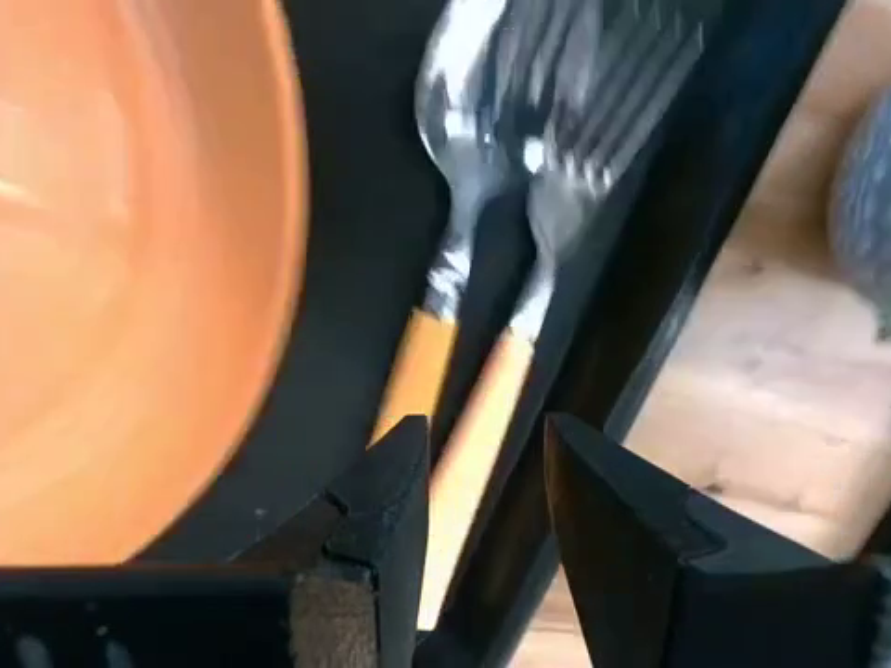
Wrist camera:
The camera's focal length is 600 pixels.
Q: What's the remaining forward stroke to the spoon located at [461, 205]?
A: 76 millimetres.
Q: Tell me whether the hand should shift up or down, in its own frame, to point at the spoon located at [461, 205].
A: Up.
